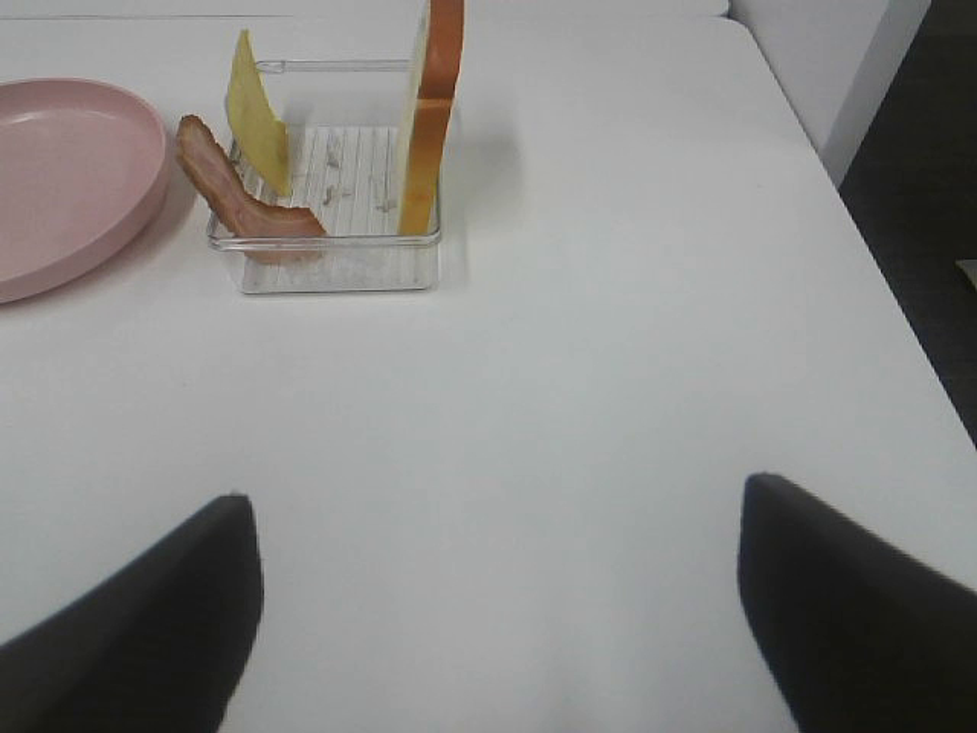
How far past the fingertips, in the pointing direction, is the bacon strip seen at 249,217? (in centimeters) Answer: approximately 34.5 cm
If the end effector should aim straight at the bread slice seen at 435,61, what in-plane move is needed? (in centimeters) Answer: 2.1 cm left; 6.5 cm up
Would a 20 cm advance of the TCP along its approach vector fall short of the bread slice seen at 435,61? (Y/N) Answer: Y
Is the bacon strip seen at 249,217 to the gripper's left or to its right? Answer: left
